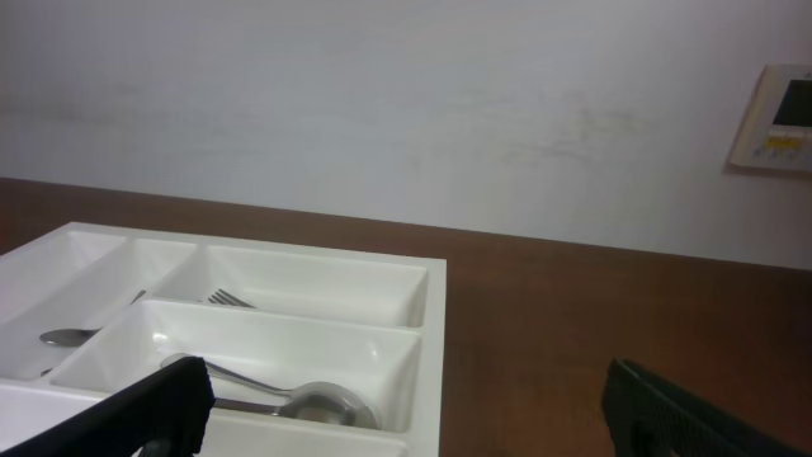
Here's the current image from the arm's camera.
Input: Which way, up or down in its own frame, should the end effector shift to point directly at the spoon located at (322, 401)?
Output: down
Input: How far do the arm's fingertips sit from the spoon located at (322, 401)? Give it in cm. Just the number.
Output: 24.4
